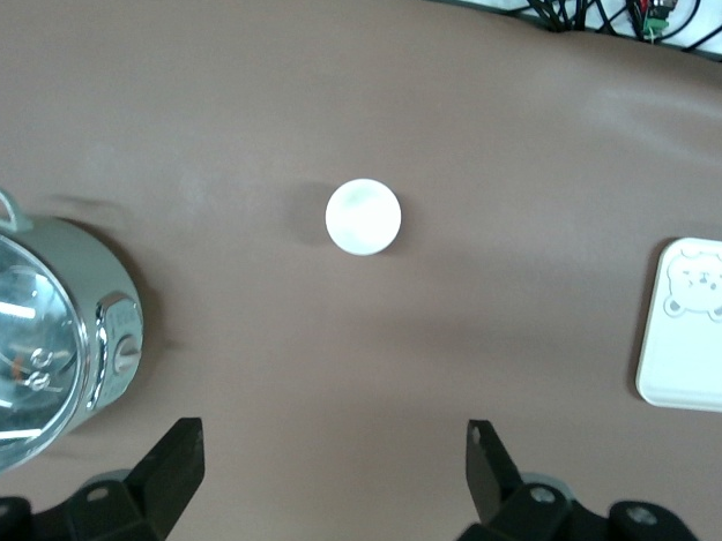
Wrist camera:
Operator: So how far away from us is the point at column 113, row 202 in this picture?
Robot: around 52.8 cm
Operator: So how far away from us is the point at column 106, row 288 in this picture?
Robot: around 46.0 cm
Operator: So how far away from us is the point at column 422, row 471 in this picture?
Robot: around 58.5 cm
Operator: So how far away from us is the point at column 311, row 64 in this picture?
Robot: around 52.3 cm
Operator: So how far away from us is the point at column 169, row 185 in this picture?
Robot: around 53.0 cm
